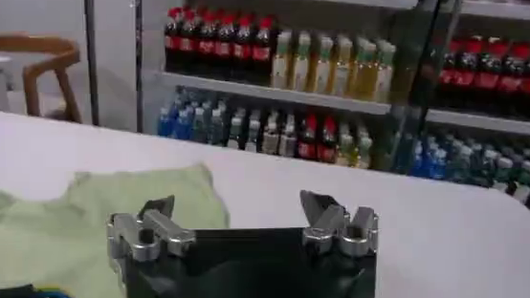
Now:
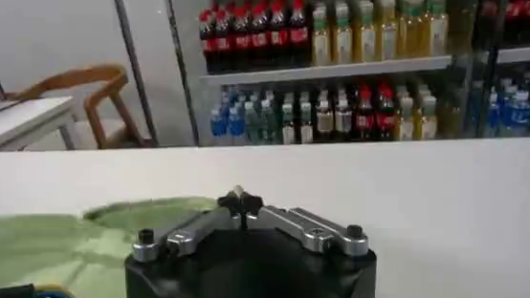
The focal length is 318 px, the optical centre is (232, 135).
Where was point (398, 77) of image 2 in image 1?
[342, 115]
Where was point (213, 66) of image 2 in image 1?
[172, 64]
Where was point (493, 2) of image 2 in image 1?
[430, 66]
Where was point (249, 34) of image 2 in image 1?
[213, 41]
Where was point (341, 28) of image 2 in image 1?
[300, 56]
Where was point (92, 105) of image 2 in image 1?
[32, 75]
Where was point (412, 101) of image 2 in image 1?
[352, 140]
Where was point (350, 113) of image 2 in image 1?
[295, 139]
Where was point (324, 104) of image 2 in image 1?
[272, 126]
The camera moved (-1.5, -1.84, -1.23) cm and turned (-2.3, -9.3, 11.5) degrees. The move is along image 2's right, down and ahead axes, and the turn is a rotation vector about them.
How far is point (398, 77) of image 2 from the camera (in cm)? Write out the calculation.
Same point in image 1: (342, 115)
Lens distortion: small
Corrected for the turn = (342, 115) rotated by (2.3, 9.3, -11.5) degrees = (396, 72)
Disparity in y = 72 - 77 = -5 px, too small to triangulate
Depth by eye ~ 125.5 cm
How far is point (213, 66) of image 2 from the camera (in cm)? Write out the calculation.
Same point in image 1: (172, 64)
Lens distortion: small
Corrected for the turn = (172, 64) rotated by (2.3, 9.3, -11.5) degrees = (210, 60)
Disparity in y = 60 - 66 = -6 px, too small to triangulate
Depth by eye ~ 129.5 cm
